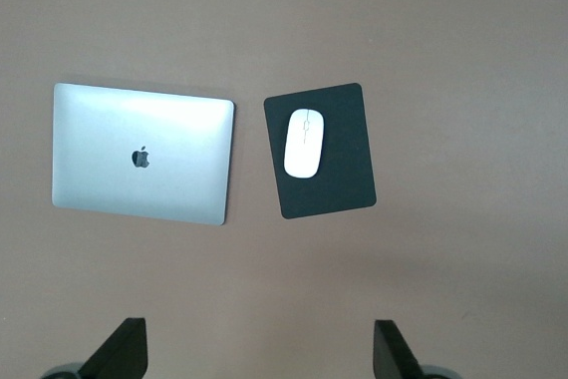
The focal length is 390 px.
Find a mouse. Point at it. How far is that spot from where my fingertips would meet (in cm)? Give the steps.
Where the fingertips would meet: at (259, 339), depth ~ 16.4 cm
Mouse: at (303, 143), depth ~ 63.3 cm
Forward = object depth - fingertip depth = 63.3 - 16.4 = 46.9 cm
Right of the fingertips ~ 4.2 cm
Down from the fingertips ~ -14.5 cm
Straight-line distance = sqrt(forward**2 + right**2 + down**2) = sqrt(46.9**2 + 4.2**2 + (-14.5)**2) = 49.3 cm
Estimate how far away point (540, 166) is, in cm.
65.0
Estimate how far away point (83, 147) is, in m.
0.66
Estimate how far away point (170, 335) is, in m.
0.71
